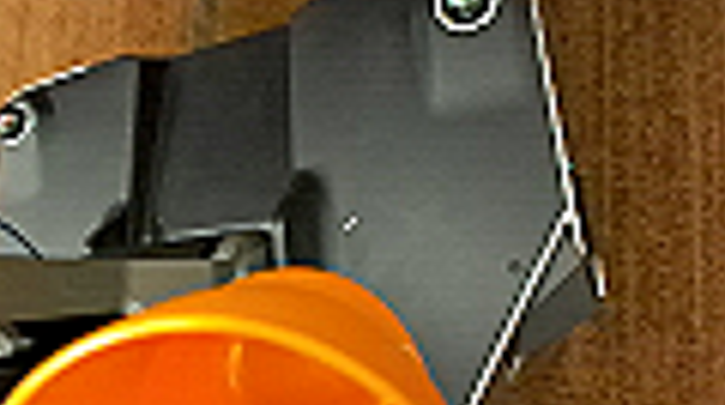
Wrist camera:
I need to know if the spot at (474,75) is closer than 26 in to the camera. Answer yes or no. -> yes
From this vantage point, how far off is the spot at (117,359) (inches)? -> 5.6 in
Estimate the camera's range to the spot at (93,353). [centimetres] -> 12.4 cm
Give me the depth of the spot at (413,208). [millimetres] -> 460 mm
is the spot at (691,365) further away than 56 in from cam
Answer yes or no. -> no
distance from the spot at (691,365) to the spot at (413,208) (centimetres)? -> 40.4 cm
